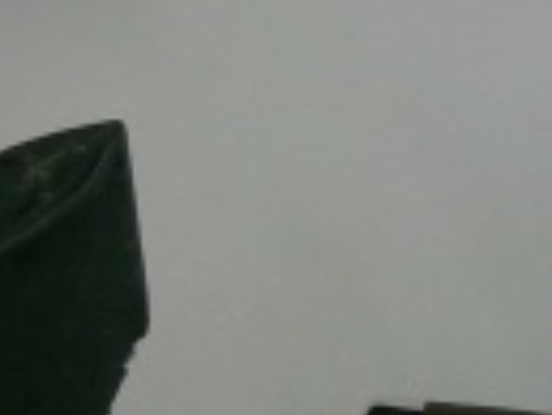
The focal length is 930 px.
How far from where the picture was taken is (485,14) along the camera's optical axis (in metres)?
0.235

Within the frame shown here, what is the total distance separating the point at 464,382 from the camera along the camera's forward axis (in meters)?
0.175

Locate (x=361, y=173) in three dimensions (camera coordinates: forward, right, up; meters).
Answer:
(0.210, 0.019, 0.008)

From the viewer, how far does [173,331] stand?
0.193 m

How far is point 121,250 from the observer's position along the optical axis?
8.8 cm

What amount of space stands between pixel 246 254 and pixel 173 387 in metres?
0.031

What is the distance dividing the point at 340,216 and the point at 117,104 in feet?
0.213

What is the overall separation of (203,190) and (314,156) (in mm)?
25

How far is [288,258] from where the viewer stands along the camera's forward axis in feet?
0.654

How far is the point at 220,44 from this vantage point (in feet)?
0.796

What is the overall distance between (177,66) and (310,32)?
0.034 m

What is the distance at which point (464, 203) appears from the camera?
20.0 centimetres

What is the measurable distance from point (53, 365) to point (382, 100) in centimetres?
15.3

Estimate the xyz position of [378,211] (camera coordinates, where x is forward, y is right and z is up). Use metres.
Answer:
(0.202, 0.022, -0.001)

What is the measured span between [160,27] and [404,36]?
2.49 inches

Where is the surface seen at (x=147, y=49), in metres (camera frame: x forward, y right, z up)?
(0.246, -0.031, 0.040)

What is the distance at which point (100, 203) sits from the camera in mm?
84

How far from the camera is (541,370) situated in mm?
173
